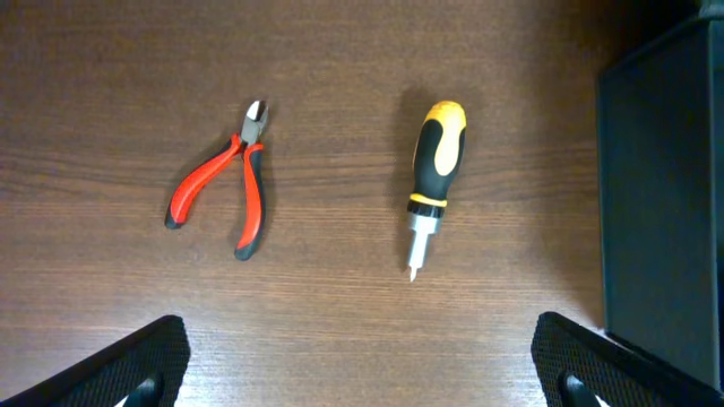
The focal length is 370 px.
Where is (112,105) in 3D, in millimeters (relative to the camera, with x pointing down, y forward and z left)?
(-73, 268, 184)

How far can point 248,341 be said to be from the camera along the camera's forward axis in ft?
0.872

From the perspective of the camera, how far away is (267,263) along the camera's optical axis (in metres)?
0.264

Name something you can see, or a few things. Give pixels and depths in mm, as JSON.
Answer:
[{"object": "yellow-and-black screwdriver", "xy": [433, 180], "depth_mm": 230}]

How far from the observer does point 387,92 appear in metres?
0.259

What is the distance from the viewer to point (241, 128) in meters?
0.264

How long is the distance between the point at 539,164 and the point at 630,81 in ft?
0.230

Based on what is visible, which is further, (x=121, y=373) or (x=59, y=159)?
(x=59, y=159)

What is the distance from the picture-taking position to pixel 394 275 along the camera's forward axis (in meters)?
0.260

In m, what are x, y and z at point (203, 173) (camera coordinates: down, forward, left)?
(-0.021, 0.254, 0.110)

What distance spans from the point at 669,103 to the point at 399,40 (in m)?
0.164

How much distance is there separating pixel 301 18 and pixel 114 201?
0.191 metres

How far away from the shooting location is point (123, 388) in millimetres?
71

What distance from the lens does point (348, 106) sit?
0.853 feet

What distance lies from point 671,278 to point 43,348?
420 millimetres

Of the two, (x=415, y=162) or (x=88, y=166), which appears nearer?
(x=415, y=162)

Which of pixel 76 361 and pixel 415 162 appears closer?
pixel 415 162

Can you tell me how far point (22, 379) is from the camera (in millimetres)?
274
